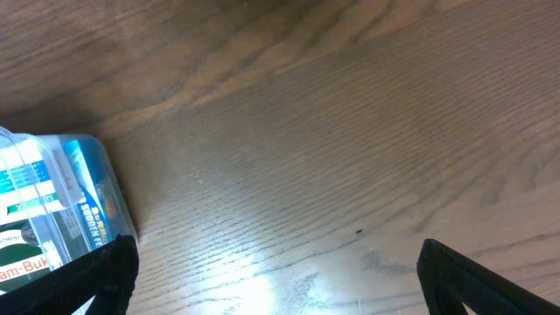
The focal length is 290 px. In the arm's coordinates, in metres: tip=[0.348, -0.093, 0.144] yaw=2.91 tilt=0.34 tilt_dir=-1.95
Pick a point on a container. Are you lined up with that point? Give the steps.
Container: at (65, 215)
Going straight down, the gripper lands at: (269, 178)
Gap right in the picture ≈ -0.142 m
Gap up in the picture ≈ -0.017 m
Picture right, in the arm's axes = (cos(yaw), sin(yaw)) = (cos(2.91), sin(2.91)) = (-0.973, 0.230)
Picture up, in the arm's axes = (-sin(yaw), cos(yaw)) = (-0.230, -0.973)
Move = gap right * picture right + gap up * picture up = -0.142 * (-0.973, 0.230) + (-0.017) * (-0.230, -0.973) = (0.142, -0.016) m
Target = tip + move = (0.348, -0.093) + (0.142, -0.016) = (0.490, -0.109) m
Distance to move = sqrt(0.142^2 + (-0.016)^2) = 0.143 m
Lined up (within 0.02 m)? 0.143 >= 0.02, so no
